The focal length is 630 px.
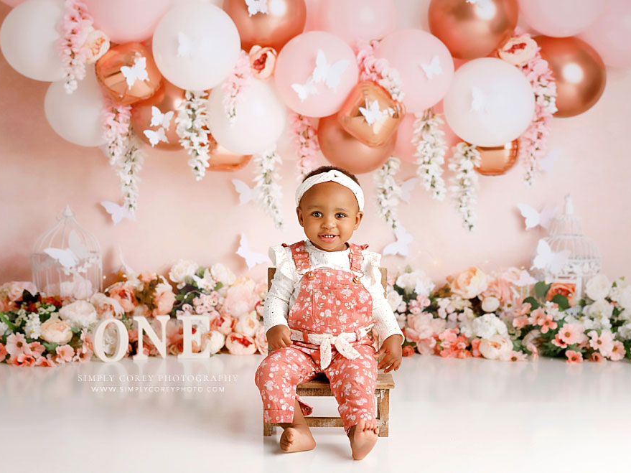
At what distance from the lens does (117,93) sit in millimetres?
2431

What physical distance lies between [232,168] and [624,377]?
74.2 inches

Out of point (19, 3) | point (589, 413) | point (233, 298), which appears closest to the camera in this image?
point (589, 413)

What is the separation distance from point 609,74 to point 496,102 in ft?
3.61

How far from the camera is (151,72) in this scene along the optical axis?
2.46 m

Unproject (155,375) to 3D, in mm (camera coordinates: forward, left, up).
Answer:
(2531, 649, -561)

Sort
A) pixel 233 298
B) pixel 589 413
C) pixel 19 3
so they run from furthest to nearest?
pixel 233 298, pixel 19 3, pixel 589 413

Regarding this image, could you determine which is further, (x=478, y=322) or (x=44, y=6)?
(x=478, y=322)

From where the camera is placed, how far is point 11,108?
312 centimetres

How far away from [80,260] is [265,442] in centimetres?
161

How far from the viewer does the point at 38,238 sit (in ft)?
10.1

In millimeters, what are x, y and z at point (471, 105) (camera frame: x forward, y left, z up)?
(2504, -626, 523)

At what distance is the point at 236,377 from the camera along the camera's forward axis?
253 cm

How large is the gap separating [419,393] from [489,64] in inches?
53.3

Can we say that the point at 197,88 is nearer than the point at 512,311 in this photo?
Yes

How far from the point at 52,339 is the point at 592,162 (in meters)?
2.74

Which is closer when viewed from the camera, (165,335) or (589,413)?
(589,413)

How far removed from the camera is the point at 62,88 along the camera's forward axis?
257 cm

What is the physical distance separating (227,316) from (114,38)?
4.29 feet

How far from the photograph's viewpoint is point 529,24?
8.94 feet

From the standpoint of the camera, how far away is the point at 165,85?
8.47 ft

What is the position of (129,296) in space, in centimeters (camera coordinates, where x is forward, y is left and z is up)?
(295, 88, -28)

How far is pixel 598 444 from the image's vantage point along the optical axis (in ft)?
6.06
